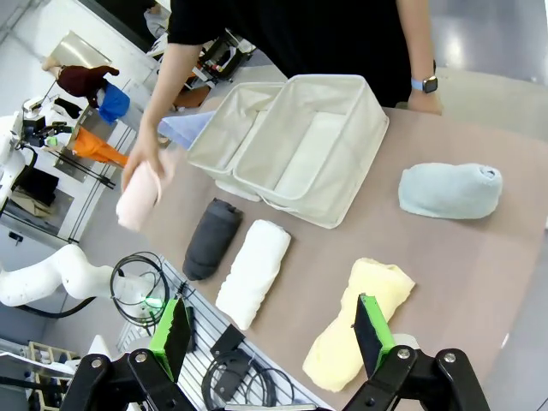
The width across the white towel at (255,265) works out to 93 mm.
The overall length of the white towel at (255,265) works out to 209 mm.
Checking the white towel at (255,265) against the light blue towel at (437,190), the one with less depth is the light blue towel.
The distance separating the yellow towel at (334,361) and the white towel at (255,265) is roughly 249 mm.
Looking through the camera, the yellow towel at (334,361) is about 439 mm away.
